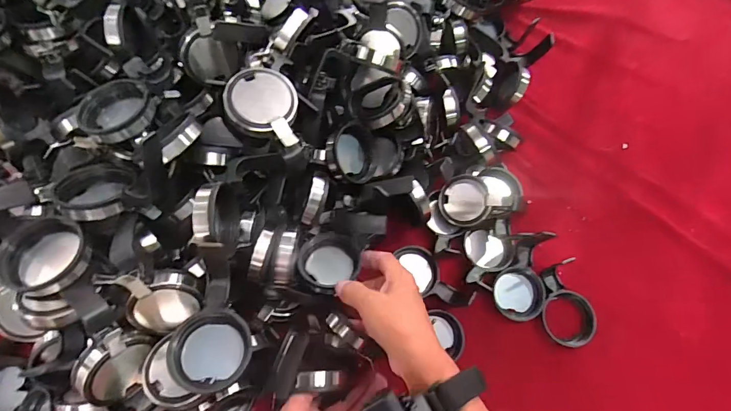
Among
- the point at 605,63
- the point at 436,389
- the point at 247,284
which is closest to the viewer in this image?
the point at 436,389

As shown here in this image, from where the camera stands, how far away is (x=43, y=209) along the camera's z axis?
1.370 ft

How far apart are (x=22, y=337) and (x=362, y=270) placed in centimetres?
36.3

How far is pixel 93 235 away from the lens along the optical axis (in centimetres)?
38.7

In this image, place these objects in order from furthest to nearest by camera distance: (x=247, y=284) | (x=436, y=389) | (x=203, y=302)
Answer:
(x=247, y=284)
(x=203, y=302)
(x=436, y=389)

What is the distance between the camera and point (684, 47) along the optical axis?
0.702 meters

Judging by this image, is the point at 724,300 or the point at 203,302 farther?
the point at 724,300

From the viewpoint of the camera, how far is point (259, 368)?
466 millimetres

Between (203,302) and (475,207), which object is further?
(475,207)

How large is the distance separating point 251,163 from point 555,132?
504 mm

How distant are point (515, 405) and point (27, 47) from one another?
2.471 ft

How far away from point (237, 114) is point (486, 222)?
0.367m

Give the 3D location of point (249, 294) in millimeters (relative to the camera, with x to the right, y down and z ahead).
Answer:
(-139, 106, 479)

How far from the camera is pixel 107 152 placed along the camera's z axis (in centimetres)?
42.2

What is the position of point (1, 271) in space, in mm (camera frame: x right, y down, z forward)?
(-327, 59, 360)

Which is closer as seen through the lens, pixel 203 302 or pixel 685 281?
pixel 203 302

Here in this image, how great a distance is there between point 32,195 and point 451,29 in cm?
56.3

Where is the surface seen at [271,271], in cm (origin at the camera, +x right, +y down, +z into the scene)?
(-9.9, 6.9, 41.8)

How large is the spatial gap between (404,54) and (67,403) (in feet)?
1.776

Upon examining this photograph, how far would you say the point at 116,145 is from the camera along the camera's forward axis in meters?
0.427

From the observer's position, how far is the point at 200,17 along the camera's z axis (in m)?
0.450

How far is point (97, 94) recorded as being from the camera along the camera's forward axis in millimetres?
419

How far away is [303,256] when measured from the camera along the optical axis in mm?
459
